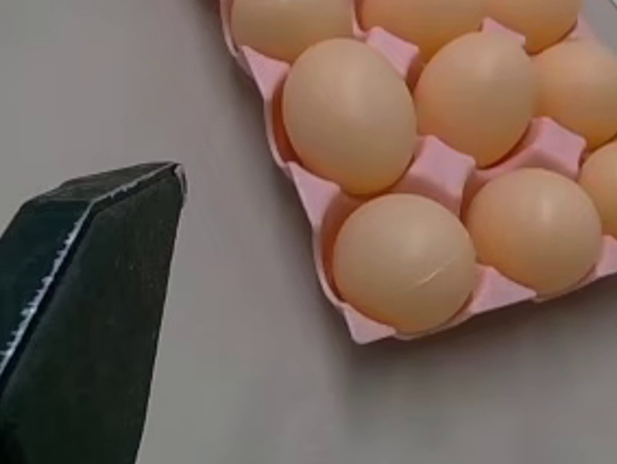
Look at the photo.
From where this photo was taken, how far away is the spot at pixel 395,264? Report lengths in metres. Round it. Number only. 0.23
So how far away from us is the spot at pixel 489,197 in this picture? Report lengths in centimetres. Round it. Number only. 25
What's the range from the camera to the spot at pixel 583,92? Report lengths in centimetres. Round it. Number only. 28
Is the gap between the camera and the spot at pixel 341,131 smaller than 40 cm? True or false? true
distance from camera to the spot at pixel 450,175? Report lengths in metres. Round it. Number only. 0.26
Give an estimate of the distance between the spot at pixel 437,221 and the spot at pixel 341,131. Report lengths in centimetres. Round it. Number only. 4
